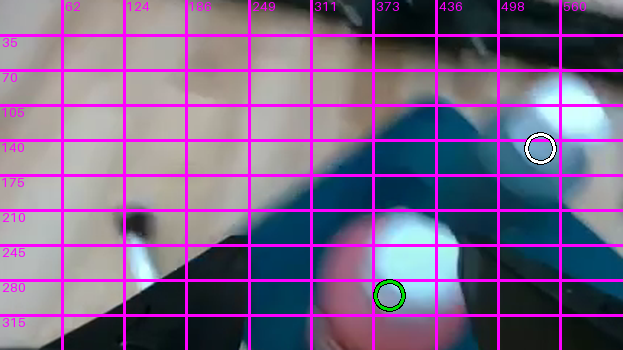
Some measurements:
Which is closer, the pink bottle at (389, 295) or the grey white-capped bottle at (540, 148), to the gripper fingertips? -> The pink bottle.
